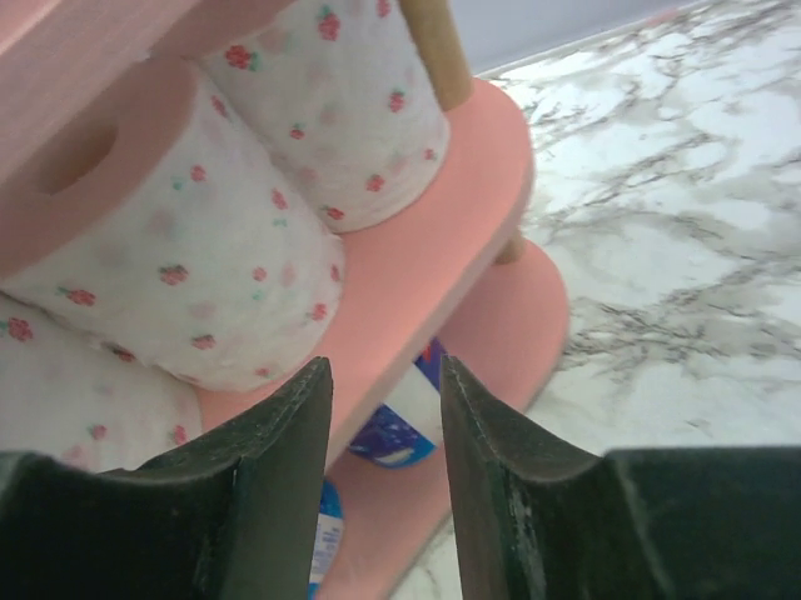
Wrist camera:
[request] Given the gripper's current pointing direction, how far ahead of the fingertips is the wooden post located at x=429, y=18? In m, please. Round it. Reply in plain English.
[reply] 0.19 metres in the pointing direction.
[request] Given the gripper's current pointing direction, how far ahead of the fingertips is the roll located at x=154, y=230? In m, please. Round it. Reply in plain English.
[reply] 0.04 metres in the pointing direction.
[request] Which side would I find the roll located at x=154, y=230 on relative to my fingers, left or right? Reply in plain English.
[reply] Left, that's it.
[request] By how much, and which way, is the wooden post located at x=429, y=18 off to the side of the gripper? In m, please. Round it. Reply in plain English.
[reply] Looks like 0.02 metres to the right.
